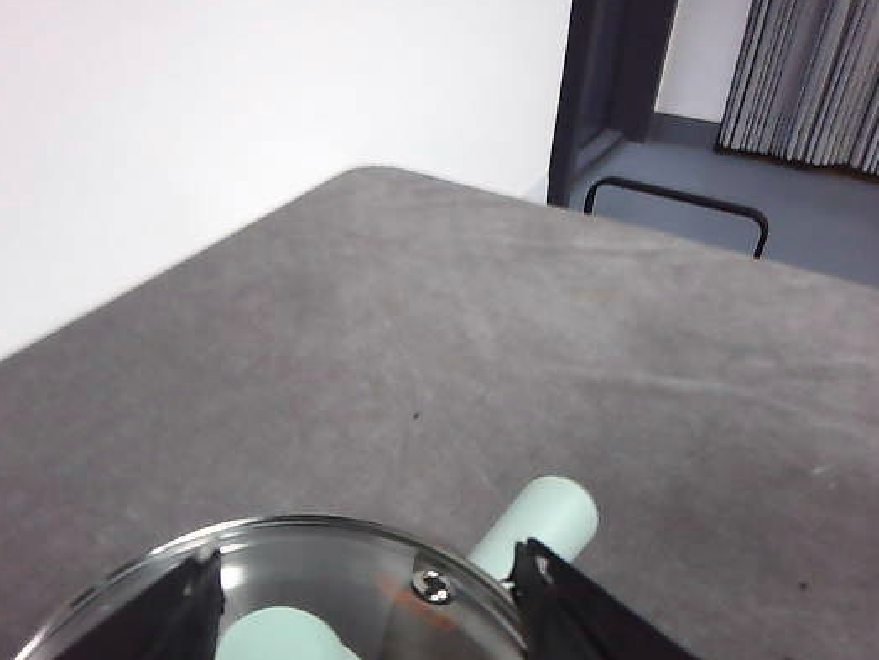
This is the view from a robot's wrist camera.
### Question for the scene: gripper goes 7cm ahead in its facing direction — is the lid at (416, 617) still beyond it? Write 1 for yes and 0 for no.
1

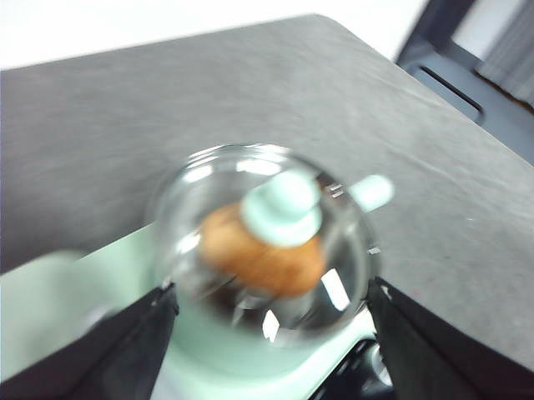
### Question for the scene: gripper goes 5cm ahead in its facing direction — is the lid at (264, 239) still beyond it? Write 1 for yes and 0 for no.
1

